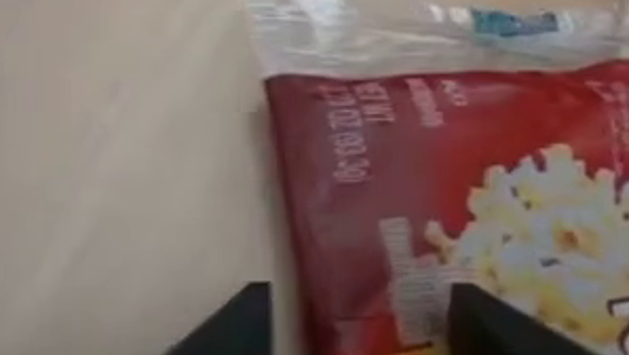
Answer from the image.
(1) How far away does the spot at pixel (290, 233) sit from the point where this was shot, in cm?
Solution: 10.8 centimetres
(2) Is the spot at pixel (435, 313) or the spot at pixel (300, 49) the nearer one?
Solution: the spot at pixel (435, 313)
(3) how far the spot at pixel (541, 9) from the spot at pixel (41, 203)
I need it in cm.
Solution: 10.8 centimetres
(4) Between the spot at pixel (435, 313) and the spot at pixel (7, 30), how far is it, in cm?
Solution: 8.0 centimetres
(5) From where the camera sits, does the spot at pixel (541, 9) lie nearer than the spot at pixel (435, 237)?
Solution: no
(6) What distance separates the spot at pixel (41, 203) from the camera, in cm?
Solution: 10.1 centimetres
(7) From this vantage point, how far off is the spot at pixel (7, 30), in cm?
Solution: 10.7 centimetres
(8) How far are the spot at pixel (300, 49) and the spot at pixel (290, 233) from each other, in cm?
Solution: 3.4 centimetres
